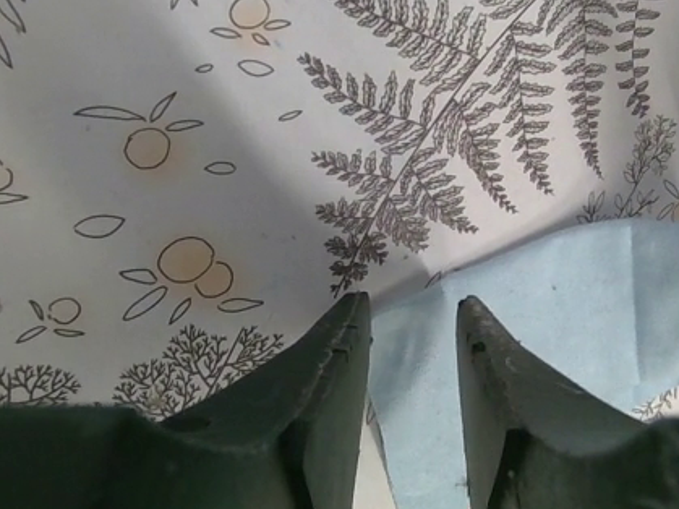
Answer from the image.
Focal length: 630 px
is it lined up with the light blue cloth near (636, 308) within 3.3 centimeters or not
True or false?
False.

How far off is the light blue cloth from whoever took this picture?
18.7 centimeters.

